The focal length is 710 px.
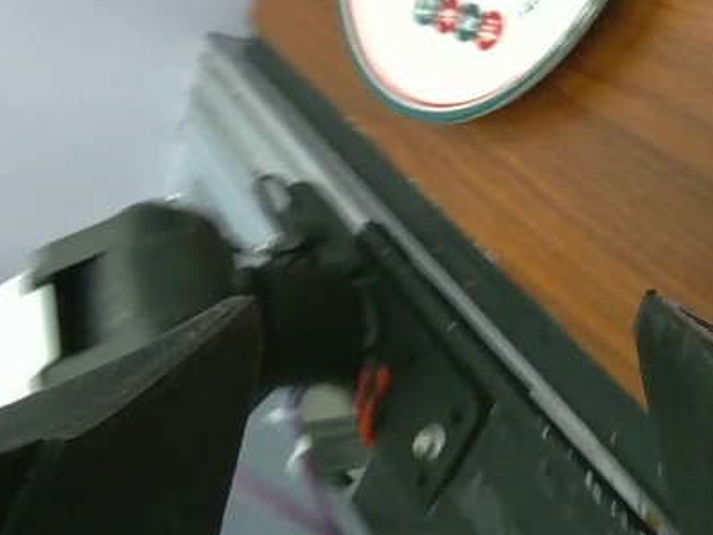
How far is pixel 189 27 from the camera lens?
55.0 centimetres

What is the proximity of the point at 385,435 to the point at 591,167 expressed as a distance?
17.2 cm

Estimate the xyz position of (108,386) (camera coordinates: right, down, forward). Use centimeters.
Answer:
(-3.3, 1.6, 10.2)

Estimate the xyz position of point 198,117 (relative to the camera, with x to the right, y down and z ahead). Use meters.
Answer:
(-0.125, -0.120, 0.579)

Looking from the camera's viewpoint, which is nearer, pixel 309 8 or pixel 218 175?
pixel 309 8

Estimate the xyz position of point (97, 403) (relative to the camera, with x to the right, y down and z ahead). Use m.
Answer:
(-0.033, 0.017, 0.096)

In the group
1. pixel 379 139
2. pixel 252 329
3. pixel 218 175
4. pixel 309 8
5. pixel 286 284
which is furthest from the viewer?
pixel 218 175

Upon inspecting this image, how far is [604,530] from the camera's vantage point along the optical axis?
25.7 centimetres

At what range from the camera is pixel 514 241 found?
301 millimetres

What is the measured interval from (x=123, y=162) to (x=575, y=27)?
1.429 ft

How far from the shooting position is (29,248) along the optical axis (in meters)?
0.60

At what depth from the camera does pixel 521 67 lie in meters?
0.28

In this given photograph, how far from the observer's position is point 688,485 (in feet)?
0.38

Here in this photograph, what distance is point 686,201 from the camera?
0.23 meters

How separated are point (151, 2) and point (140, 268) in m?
0.31

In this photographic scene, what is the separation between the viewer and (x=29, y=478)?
0.08m

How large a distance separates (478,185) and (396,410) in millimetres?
118

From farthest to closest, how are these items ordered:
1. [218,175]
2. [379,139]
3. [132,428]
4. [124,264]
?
[218,175], [379,139], [124,264], [132,428]

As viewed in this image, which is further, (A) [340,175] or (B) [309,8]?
(B) [309,8]

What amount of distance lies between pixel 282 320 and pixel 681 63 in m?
0.20

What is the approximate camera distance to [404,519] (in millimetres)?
352

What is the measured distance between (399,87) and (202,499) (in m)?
0.26
